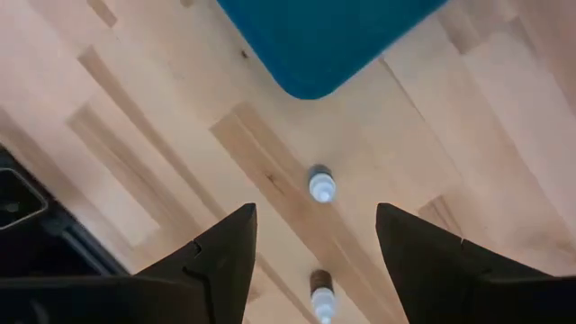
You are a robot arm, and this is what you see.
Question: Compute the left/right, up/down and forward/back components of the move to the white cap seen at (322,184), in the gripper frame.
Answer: 1.1 centimeters right; 2.5 centimeters down; 8.0 centimeters forward

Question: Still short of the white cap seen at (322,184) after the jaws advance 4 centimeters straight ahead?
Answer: yes

